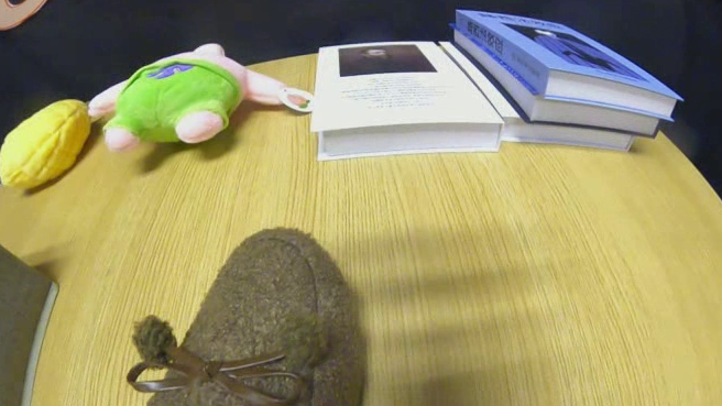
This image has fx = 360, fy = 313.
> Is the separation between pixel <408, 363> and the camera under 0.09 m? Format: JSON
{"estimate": false}
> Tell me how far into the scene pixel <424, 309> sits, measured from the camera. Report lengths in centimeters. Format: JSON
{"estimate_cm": 20.9}
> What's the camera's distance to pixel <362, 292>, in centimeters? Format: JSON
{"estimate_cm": 22.2}
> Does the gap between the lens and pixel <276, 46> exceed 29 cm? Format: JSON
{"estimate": true}
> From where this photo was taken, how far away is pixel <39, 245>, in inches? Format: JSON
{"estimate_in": 12.3}
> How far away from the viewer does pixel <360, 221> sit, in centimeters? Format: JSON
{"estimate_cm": 26.8}
